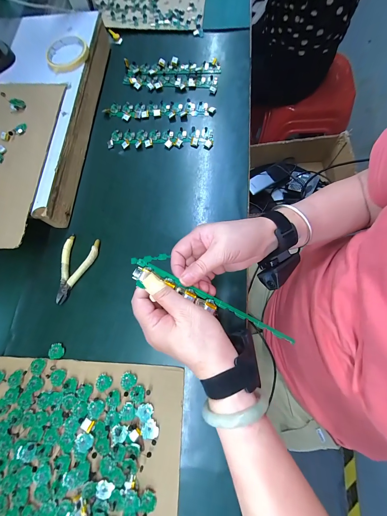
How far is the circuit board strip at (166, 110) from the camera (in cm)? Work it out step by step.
Edge pixels: (103, 113), (216, 108)
Physical size across the view ≈ 25.2 cm
Apparent size = √((216 - 103)² + (113 - 108)²) = 113 px
Focal length ≈ 220 px
Depth = focal length · physical size / apparent size = 220 · 25.2 / 113 = 49.1 cm
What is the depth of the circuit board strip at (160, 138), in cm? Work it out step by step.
Edge pixels: (110, 138), (213, 138)
Physical size across the view ≈ 22.0 cm
Apparent size = 213 - 110 = 103 px
Depth = focal length · physical size / apparent size = 220 · 22.0 / 103 = 47.0 cm
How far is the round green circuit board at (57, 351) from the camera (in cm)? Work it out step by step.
Edge pixels: (48, 351), (65, 351)
Physical size across the view ≈ 2.8 cm
Apparent size = 65 - 48 = 17 px
Depth = focal length · physical size / apparent size = 220 · 2.8 / 17 = 36.2 cm
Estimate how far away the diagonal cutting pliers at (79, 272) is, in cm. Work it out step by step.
Edge pixels: (73, 235), (59, 305)
Physical size across the view ≈ 13.0 cm
Apparent size = √((73 - 59)² + (305 - 235)²) = 71 px
Depth = focal length · physical size / apparent size = 220 · 13.0 / 71 = 40.3 cm
